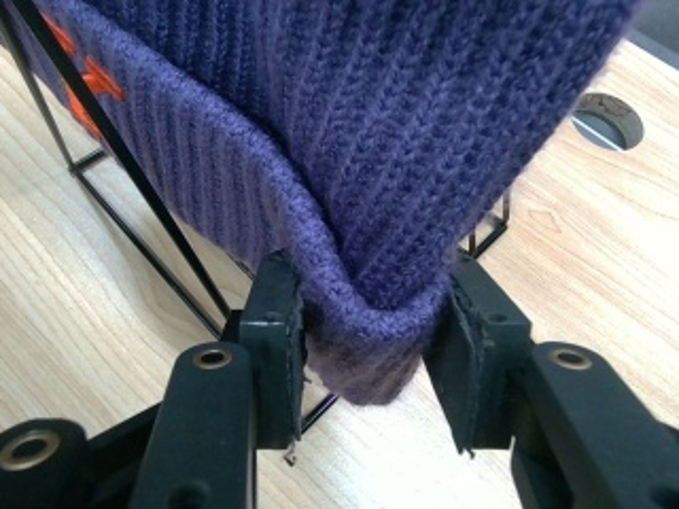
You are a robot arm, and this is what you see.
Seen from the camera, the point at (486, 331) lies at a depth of 2.7 inches.
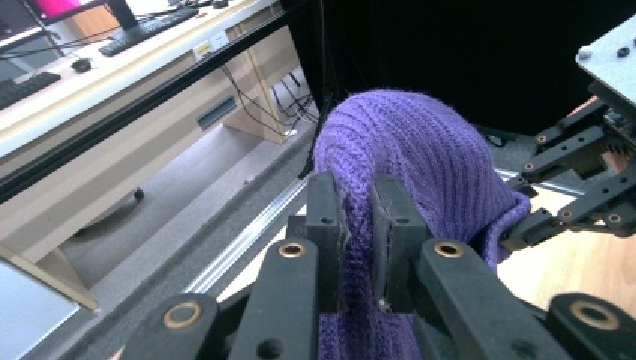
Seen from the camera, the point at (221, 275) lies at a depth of 50.3 inches.
